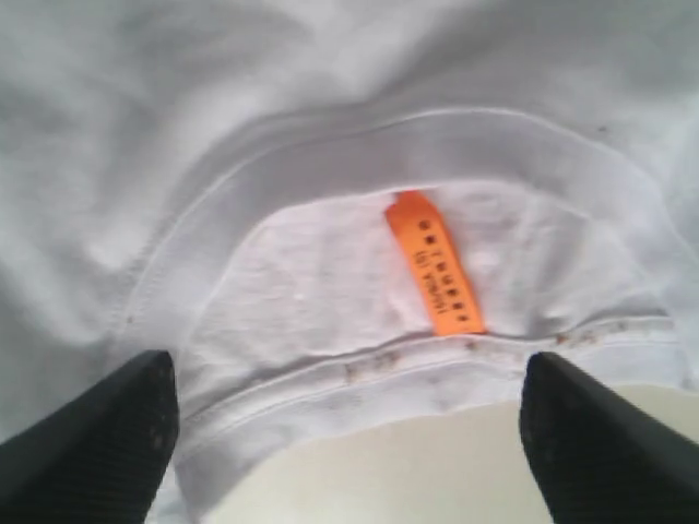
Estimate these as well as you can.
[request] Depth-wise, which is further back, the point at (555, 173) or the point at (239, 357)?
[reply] Of the point at (555, 173) and the point at (239, 357), the one with the larger depth is the point at (239, 357).
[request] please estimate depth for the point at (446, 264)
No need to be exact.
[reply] The picture puts the point at (446, 264) at a depth of 15 cm.
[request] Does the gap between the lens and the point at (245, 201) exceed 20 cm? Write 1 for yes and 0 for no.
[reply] 0
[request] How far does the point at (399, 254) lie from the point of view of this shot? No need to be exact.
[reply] The point at (399, 254) sits 15 cm from the camera.
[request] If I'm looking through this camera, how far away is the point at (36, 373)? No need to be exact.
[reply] Relative to the camera, the point at (36, 373) sits at a depth of 14 cm.
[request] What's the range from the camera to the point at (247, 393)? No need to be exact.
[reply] The depth at the point at (247, 393) is 16 cm.
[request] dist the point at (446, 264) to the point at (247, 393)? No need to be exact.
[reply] Straight-line distance, the point at (446, 264) to the point at (247, 393): 7 cm.
